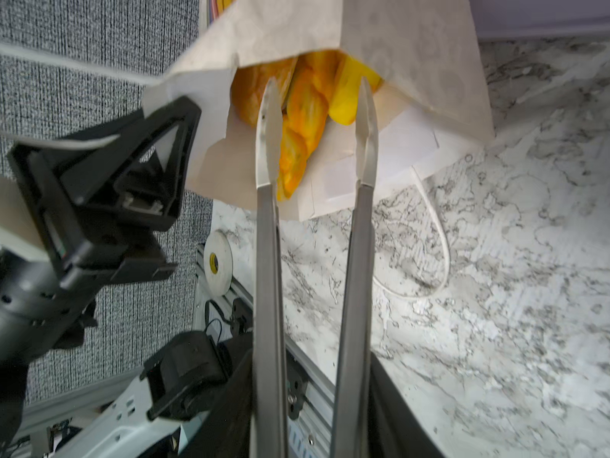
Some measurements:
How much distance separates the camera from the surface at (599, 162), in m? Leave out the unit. 0.139
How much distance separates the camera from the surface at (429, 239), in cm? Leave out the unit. 21.3
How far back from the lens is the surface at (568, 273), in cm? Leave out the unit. 15.1
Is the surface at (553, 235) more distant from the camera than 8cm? yes
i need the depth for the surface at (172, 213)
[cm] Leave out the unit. 18.1
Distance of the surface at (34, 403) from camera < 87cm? yes
